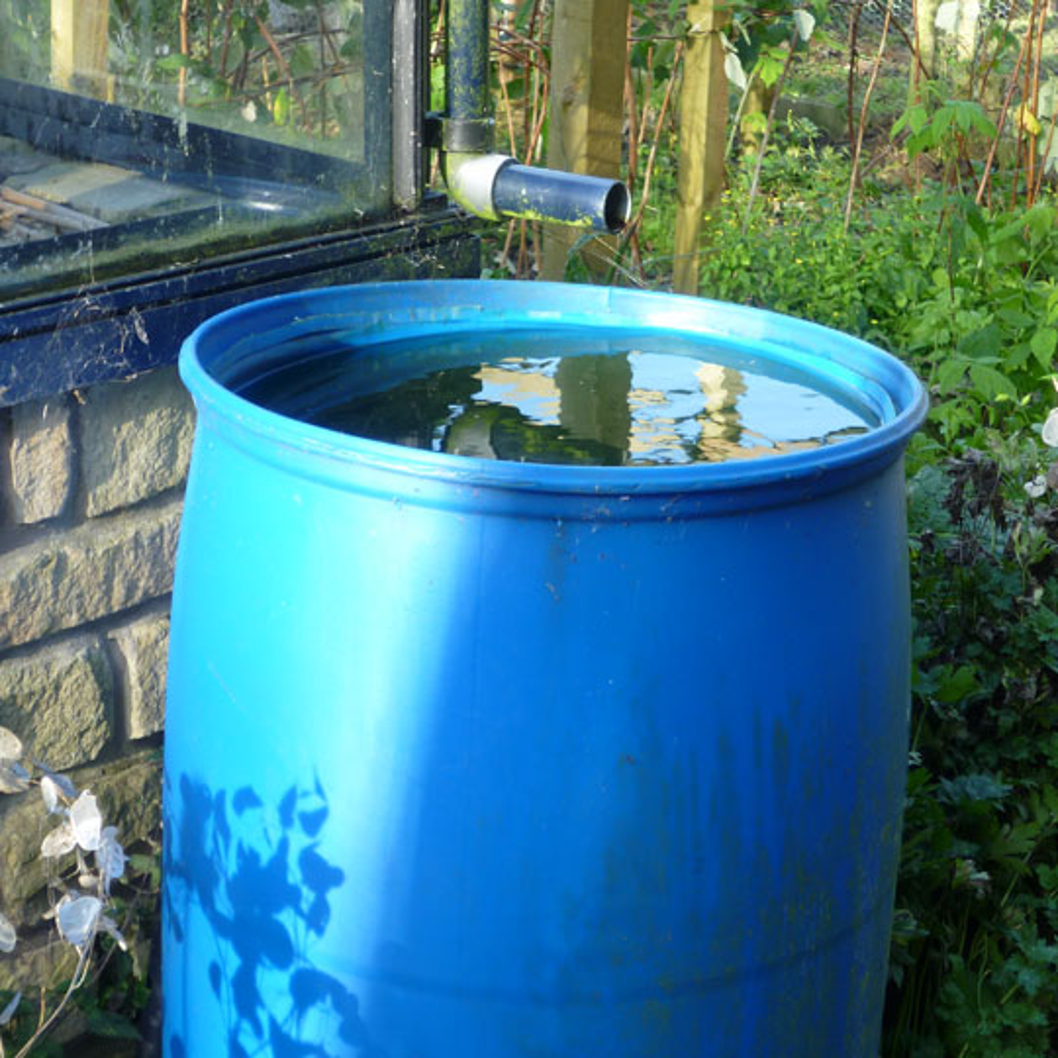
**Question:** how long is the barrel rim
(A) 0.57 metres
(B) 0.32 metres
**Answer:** A

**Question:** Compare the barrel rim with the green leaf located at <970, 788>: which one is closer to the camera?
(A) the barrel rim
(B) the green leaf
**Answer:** A

